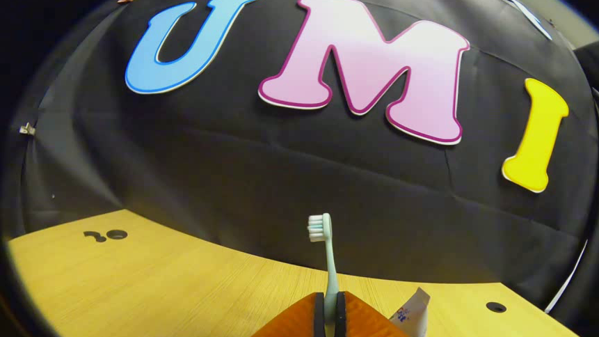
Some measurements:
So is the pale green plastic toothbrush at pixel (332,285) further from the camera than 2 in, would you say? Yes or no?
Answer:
yes
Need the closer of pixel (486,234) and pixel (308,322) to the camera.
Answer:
pixel (308,322)
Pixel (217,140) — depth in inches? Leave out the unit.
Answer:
15.3
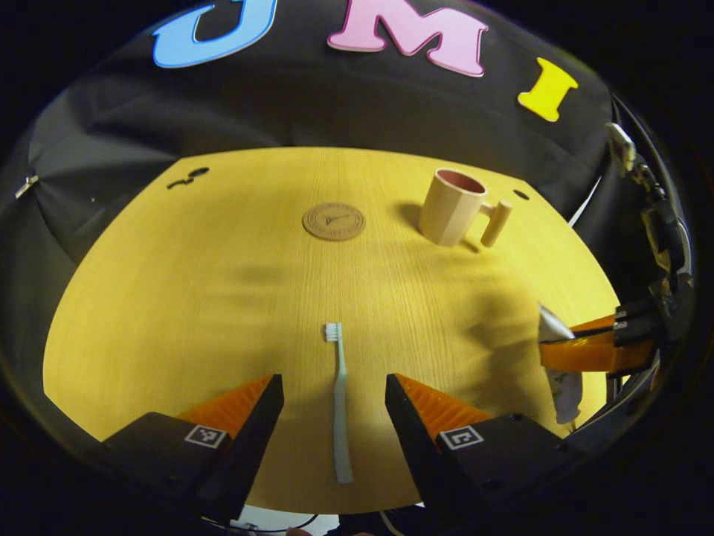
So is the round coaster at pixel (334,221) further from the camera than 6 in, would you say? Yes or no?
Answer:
yes
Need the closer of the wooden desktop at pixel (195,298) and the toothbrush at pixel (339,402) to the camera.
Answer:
toothbrush
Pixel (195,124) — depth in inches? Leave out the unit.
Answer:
15.4
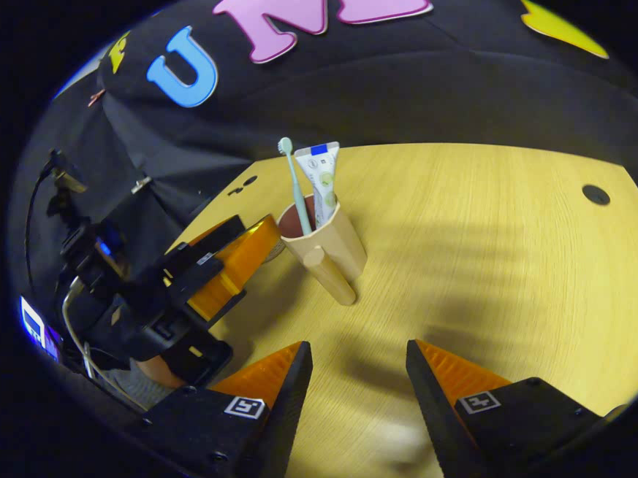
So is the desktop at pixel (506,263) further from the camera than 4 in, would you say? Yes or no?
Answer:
yes
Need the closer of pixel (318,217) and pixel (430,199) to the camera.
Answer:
pixel (318,217)
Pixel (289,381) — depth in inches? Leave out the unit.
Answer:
3.8
